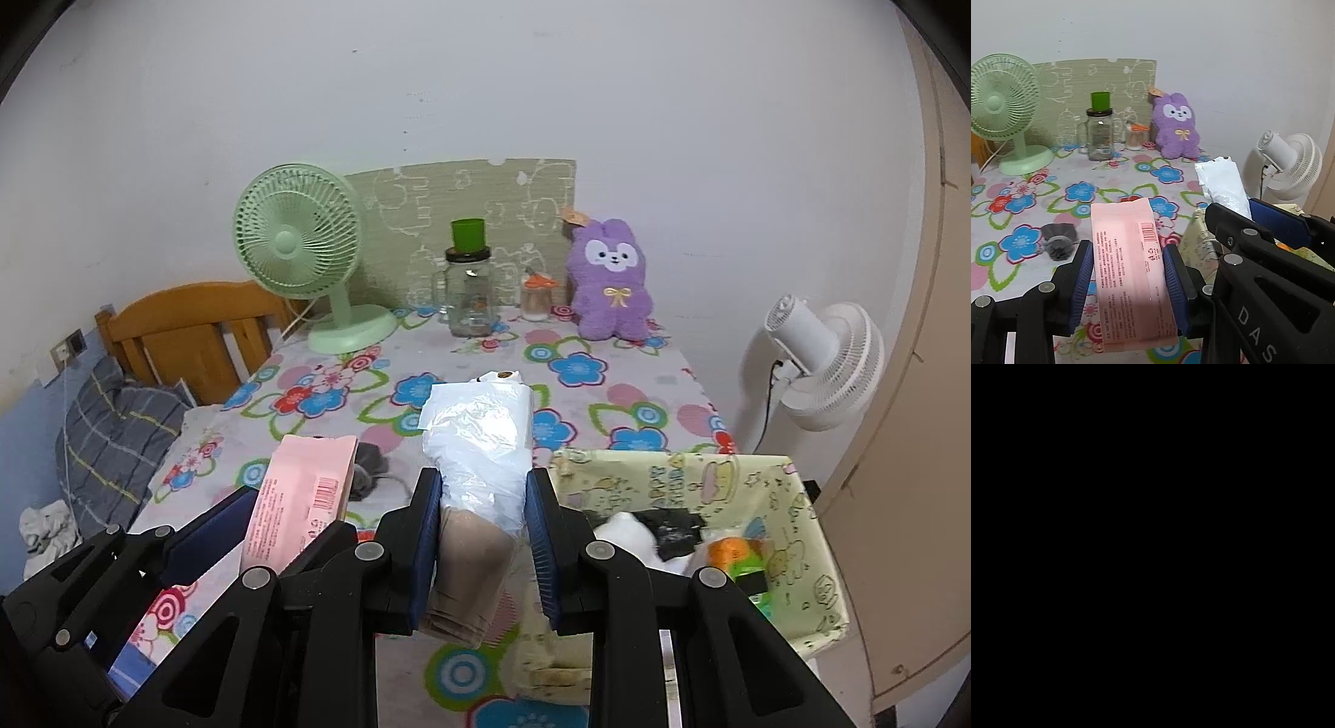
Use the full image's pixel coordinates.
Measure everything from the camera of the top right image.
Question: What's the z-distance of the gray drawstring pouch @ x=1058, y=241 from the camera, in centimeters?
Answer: 28.4 cm.

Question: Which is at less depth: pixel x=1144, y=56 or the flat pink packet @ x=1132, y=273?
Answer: The flat pink packet @ x=1132, y=273.

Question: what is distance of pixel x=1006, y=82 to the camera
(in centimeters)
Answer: 35.1 cm.

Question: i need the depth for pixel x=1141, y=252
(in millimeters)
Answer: 116 mm.

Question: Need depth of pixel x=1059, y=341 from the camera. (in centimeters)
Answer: 18.8 cm.

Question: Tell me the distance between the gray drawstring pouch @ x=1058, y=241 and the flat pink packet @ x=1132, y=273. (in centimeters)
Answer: 21.9 cm.

